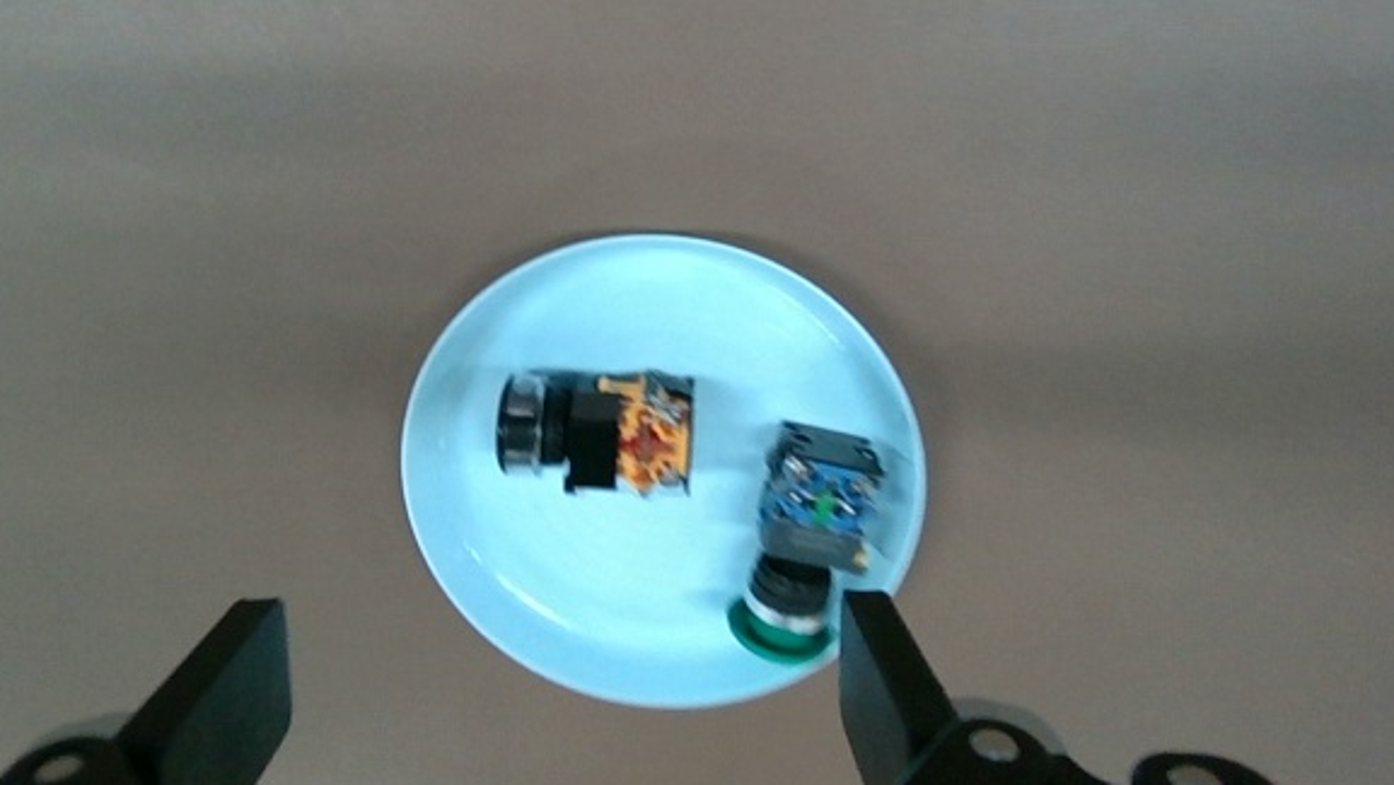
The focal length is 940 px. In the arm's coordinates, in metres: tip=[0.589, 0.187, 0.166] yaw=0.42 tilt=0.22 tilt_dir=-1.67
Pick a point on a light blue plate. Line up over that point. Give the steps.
Light blue plate: at (607, 588)
Spot straight below the gripper: (652, 302)
Error right in the image ~ -0.019 m
Error up in the image ~ -0.116 m
Image right, in the arm's axes = (cos(yaw), sin(yaw)) = (cos(0.42), sin(0.42)) = (0.913, 0.408)
Image up, in the arm's axes = (-sin(yaw), cos(yaw)) = (-0.408, 0.913)
Move = error right * image right + error up * image up = -0.019 * (0.913, 0.408) + (-0.116) * (-0.408, 0.913) = (0.030, -0.114) m
Goal = tip + move = (0.589, 0.187) + (0.030, -0.114) = (0.619, 0.073) m
Length of the move = sqrt(0.030**2 + (-0.114)**2) = 0.118 m
Lined up to begin with (within 0.02 m)? 0.118 >= 0.02, so no
